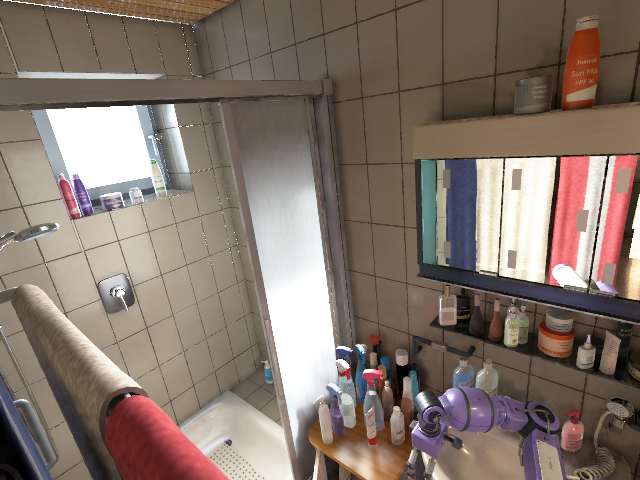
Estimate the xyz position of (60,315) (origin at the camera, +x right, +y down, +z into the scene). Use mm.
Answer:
(-296, 86, 391)

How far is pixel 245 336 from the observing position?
236.6 cm

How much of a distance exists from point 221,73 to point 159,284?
117.3 centimetres

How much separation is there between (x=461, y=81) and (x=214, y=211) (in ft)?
4.925

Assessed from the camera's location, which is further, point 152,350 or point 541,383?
point 152,350

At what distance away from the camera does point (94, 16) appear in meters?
1.498

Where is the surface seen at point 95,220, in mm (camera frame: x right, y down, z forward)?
(-1049, -91, 1600)

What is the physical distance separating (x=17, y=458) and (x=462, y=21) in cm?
132.5

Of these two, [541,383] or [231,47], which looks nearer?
[541,383]

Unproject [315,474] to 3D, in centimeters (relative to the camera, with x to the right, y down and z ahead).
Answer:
(-1.7, 88.7, 129.5)

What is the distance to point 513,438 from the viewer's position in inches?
47.09

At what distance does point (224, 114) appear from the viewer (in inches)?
41.00

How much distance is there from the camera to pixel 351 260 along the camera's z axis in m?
1.609

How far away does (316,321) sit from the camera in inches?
59.61

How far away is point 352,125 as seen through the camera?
1.372 m

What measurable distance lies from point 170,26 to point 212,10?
25.6cm

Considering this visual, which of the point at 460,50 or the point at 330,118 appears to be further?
the point at 330,118

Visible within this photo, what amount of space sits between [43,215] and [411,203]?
5.022ft

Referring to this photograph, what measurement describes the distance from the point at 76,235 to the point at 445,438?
1.685 meters

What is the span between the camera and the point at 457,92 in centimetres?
108.2

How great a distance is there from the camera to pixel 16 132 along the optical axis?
4.450ft

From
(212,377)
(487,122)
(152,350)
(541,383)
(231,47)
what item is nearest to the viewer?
(487,122)

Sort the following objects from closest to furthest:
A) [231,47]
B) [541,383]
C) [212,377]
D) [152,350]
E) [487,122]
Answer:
[487,122], [541,383], [231,47], [152,350], [212,377]
